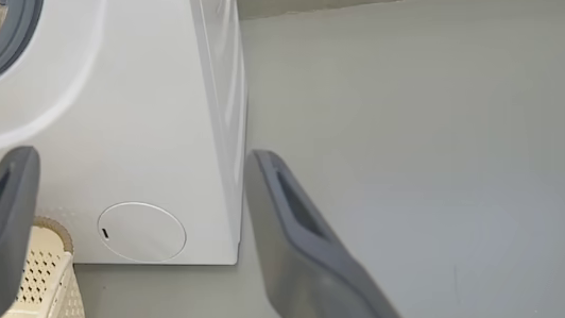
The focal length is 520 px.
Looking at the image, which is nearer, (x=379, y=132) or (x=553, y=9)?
(x=379, y=132)

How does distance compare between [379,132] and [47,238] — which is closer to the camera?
[47,238]

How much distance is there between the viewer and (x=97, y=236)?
0.61 m

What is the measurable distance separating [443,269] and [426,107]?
0.32 metres

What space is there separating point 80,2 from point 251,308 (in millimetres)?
383

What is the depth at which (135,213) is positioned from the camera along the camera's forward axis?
0.58 m

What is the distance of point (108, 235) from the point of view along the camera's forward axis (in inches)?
23.87

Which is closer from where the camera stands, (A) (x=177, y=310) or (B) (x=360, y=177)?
(A) (x=177, y=310)

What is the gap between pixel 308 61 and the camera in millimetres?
1047

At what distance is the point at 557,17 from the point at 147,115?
2.963ft

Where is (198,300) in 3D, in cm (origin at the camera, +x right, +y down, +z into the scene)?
(-9.8, 16.3, 62.9)

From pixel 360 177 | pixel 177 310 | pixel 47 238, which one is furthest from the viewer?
pixel 360 177

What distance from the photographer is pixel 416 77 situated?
38.66 inches

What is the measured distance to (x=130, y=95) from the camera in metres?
0.49

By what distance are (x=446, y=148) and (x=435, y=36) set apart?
350mm

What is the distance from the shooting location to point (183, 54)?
1.511 feet

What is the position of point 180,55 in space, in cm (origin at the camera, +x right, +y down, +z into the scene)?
(-8.8, -9.1, 46.0)

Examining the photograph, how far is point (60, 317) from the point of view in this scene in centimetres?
47.8

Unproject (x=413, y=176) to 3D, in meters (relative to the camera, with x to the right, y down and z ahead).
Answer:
(0.166, 0.019, 0.782)

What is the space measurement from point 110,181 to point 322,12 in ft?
2.67

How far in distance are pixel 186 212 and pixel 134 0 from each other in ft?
0.82

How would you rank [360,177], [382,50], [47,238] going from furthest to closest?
[382,50], [360,177], [47,238]

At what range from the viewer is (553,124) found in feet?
2.79
